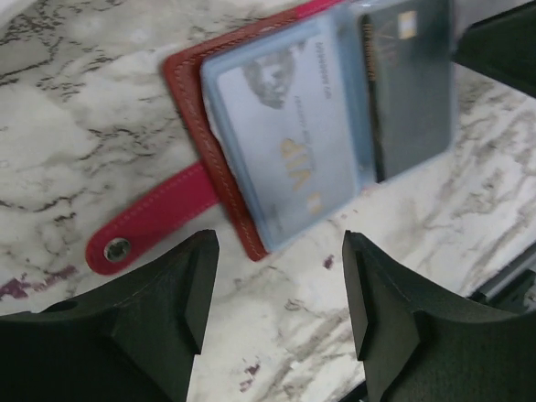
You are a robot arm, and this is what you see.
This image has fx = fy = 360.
**If the image were rotated 180 degrees in its own plane, which side of the dark card at (405, 35) would the pink strap at (186, 195) be on, right or left?**
right

**Measuring x from the photo's centre, increasing to the right, is the pink strap at (186, 195)'s horizontal error positive or negative?**
negative

**If someone looked at this image through the back of the sheet, on which side of the blue-grey credit card at (281, 116) would they see the dark card at (405, 35), right or left?**
left

